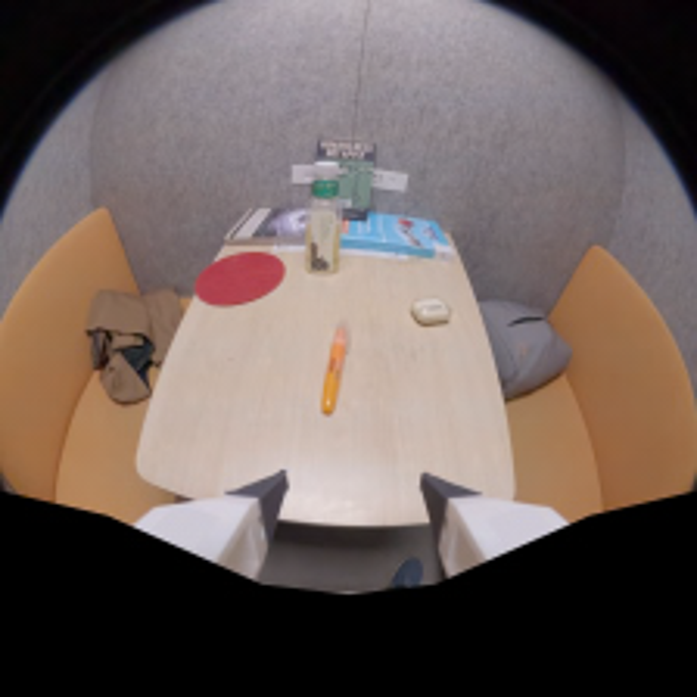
orange pen pixel: [334, 374]
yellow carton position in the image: not in view
pixel of the tabletop: [234, 421]
the point at [387, 206] observed depth: 0.644 m
